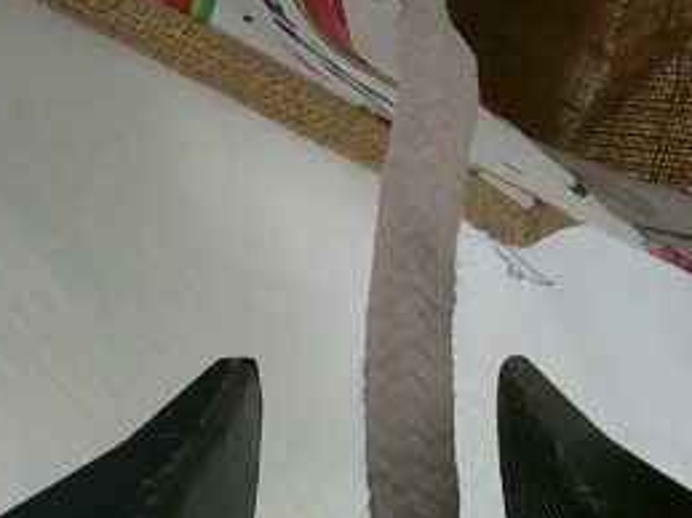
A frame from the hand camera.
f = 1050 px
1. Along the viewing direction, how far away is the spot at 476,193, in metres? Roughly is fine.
0.32 metres
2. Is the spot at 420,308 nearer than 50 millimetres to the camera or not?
no
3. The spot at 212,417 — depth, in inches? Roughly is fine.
5 inches
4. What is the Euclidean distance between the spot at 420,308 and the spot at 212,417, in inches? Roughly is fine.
1 inch
